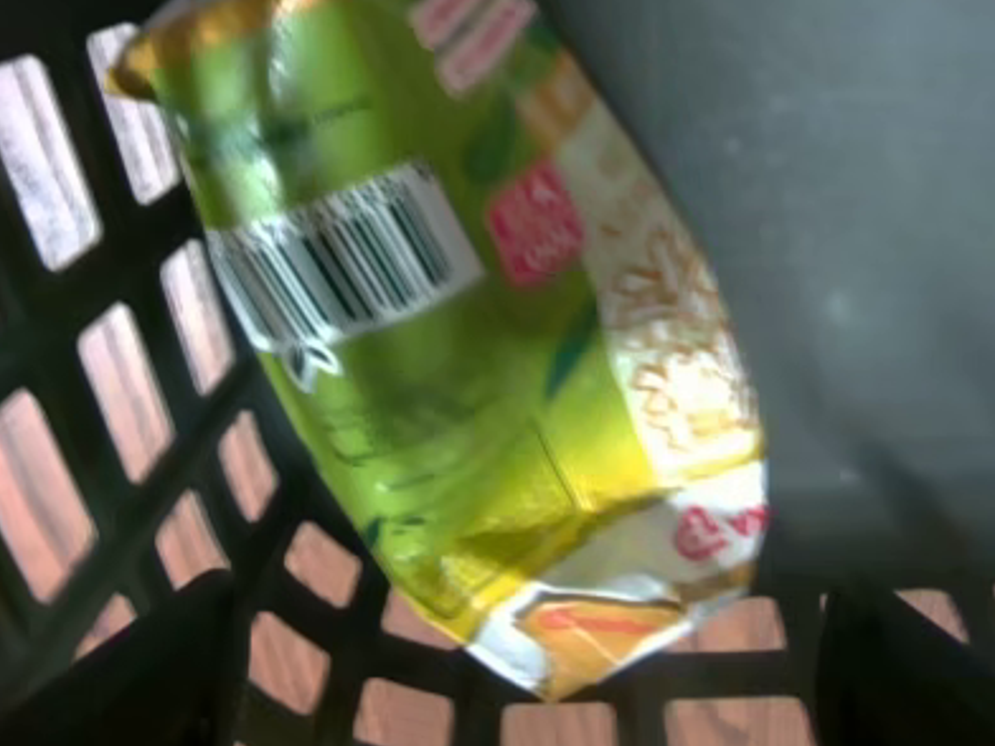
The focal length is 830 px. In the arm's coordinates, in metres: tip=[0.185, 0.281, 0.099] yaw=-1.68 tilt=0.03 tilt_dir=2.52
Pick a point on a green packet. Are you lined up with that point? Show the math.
Green packet: at (468, 275)
Spot straight below the gripper: (515, 452)
Offset right in the image ≈ -0.006 m
Offset up in the image ≈ 0.029 m
Image right, in the arm's axes = (cos(yaw), sin(yaw)) = (cos(-1.68), sin(-1.68)) = (-0.109, -0.994)
Image up, in the arm's axes = (-sin(yaw), cos(yaw)) = (0.994, -0.109)
Move = offset right * image right + offset up * image up = -0.006 * (-0.109, -0.994) + 0.029 * (0.994, -0.109) = (0.029, 0.003) m
Target = tip + move = (0.185, 0.281) + (0.029, 0.003) = (0.214, 0.284) m
Distance to move = sqrt(0.029^2 + 0.003^2) = 0.029 m
Lined up (within 0.02 m)? 0.029 >= 0.02, so no
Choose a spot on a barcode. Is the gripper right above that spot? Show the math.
Barcode: at (349, 262)
Spot straight below the gripper: (515, 452)
Offset right in the image ≈ -0.020 m
Offset up in the image ≈ 0.034 m
Image right, in the arm's axes = (cos(yaw), sin(yaw)) = (cos(-1.68), sin(-1.68)) = (-0.109, -0.994)
Image up, in the arm's axes = (-sin(yaw), cos(yaw)) = (0.994, -0.109)
Move = offset right * image right + offset up * image up = -0.020 * (-0.109, -0.994) + 0.034 * (0.994, -0.109) = (0.036, 0.016) m
Target = tip + move = (0.185, 0.281) + (0.036, 0.016) = (0.221, 0.297) m
Distance to move = sqrt(0.036^2 + 0.016^2) = 0.039 m
Lined up (within 0.02 m)? 0.039 >= 0.02, so no
